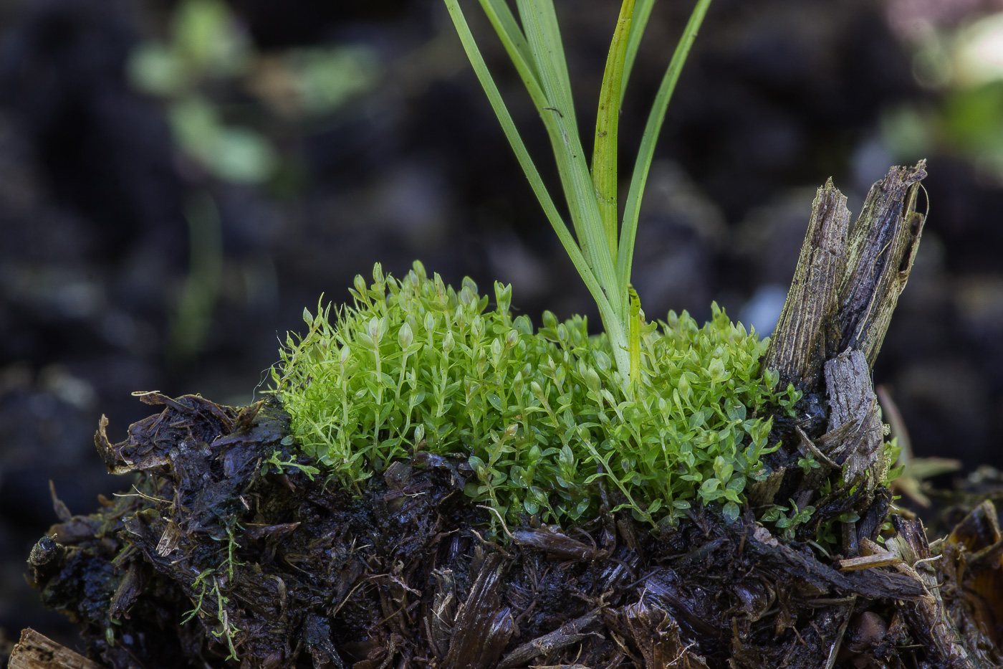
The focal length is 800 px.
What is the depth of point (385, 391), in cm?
9.9
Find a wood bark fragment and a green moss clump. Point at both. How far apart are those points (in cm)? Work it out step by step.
Wood bark fragment: pixel (812, 293), depth ≈ 10.0 cm
Green moss clump: pixel (529, 403), depth ≈ 9.8 cm
Gap in the image plane ≈ 3.8 cm
Depth gap = 10.0 - 9.8 = 0.2 cm
Distance = √(gap in the image plane² + depth gap²) = √(3.8² + 0.2²) = 3.8 cm
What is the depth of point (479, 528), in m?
0.098
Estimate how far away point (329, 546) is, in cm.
9.7
